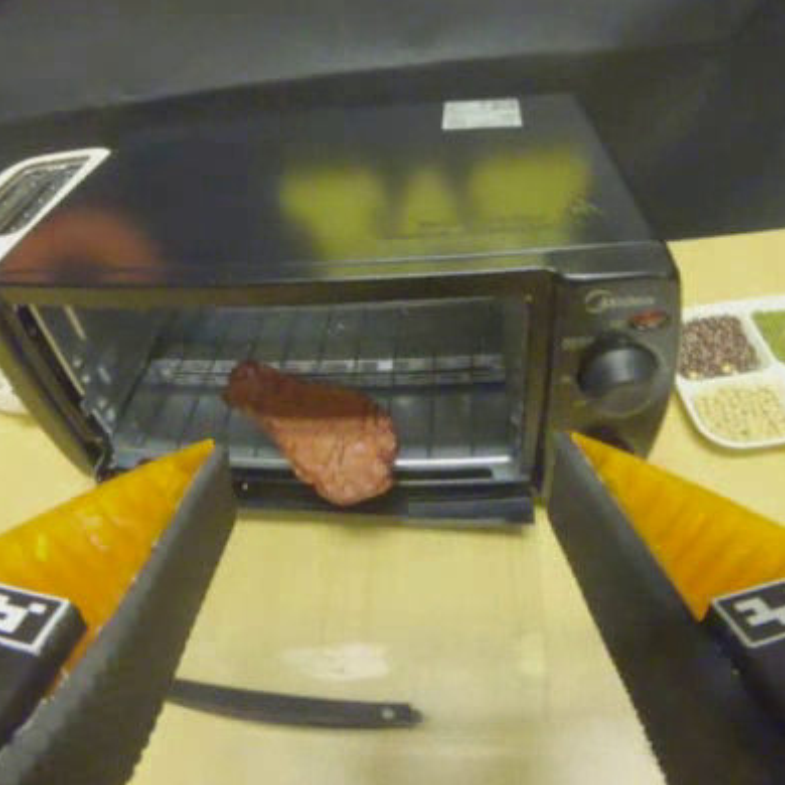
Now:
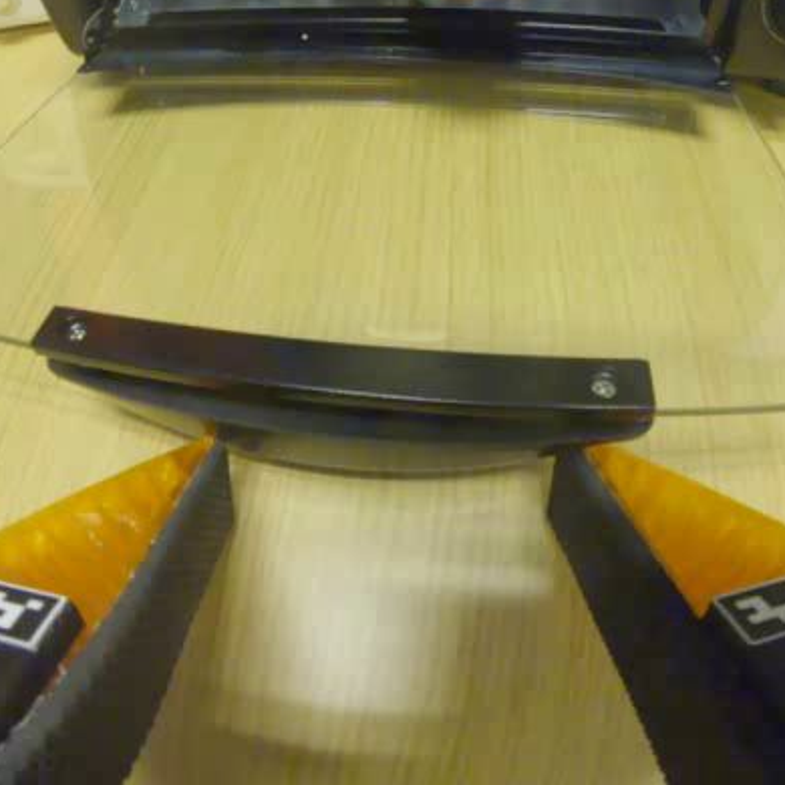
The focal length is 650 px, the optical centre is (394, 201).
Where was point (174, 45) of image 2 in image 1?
hidden
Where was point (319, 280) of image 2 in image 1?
[266, 655]
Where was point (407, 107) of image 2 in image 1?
[319, 529]
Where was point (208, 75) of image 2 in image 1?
hidden
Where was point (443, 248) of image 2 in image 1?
[336, 637]
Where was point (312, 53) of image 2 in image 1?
[251, 501]
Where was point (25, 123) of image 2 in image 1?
hidden
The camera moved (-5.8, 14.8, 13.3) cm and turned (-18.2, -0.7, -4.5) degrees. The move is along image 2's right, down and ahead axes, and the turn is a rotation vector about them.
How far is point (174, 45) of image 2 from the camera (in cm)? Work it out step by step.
Same point in image 1: hidden, so can't triangulate
Depth by eye ≈ 25.3 cm
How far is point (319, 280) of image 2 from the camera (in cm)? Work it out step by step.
Same point in image 1: (266, 655)
Lens distortion: too large to triangulate
Depth by eye ≈ 19.1 cm
